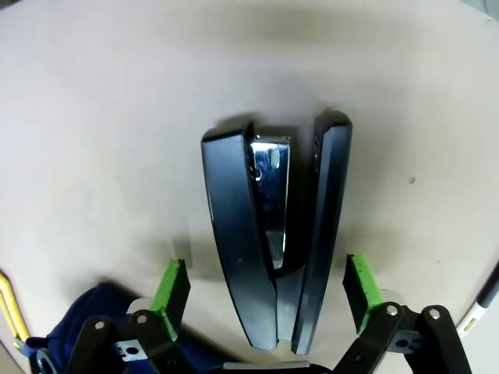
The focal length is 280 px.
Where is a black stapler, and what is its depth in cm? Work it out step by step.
Pixel: (274, 243)
Edge pixels: (211, 218), (335, 235)
Apparent size = √((335 - 211)² + (235 - 218)²) = 125 px
Real size ≈ 4.9 cm
Distance = focal length · real size / apparent size = 280 · 4.9 / 125 = 11.0 cm
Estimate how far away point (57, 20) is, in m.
0.103
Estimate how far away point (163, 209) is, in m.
0.140
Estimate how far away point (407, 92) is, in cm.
11.1
